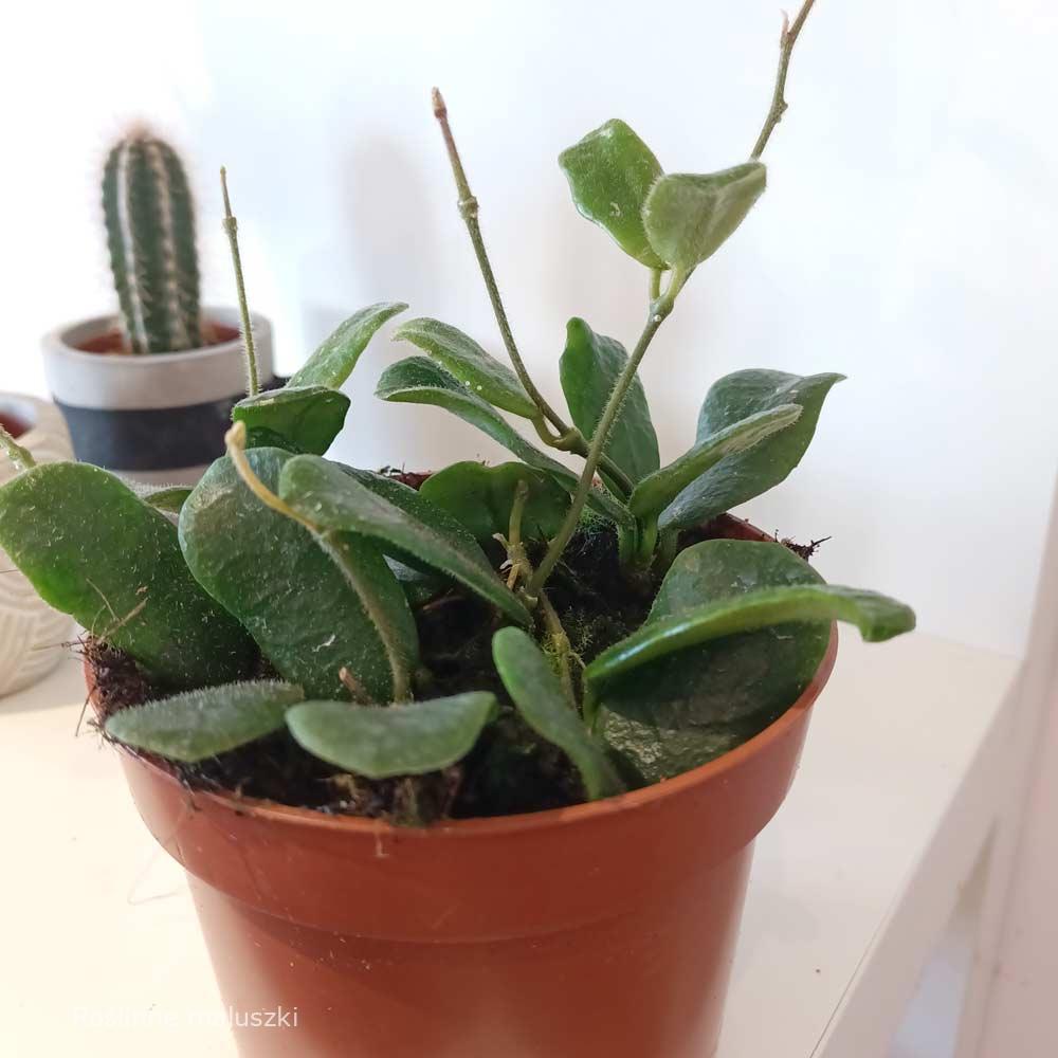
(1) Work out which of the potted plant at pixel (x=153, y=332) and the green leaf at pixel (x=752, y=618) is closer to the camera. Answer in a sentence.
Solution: The green leaf is closer to the camera.
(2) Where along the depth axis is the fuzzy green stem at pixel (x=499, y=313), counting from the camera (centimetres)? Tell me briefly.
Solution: About 27.9 cm from the camera.
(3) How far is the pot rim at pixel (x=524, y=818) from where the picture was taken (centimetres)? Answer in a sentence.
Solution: The camera is 23.7 cm from the pot rim at pixel (x=524, y=818).
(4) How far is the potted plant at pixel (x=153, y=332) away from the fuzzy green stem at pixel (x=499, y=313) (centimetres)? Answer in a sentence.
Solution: It comes to 30.2 cm.
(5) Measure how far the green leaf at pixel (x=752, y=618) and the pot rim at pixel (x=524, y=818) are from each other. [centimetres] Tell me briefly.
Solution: Looks like 4.7 cm.
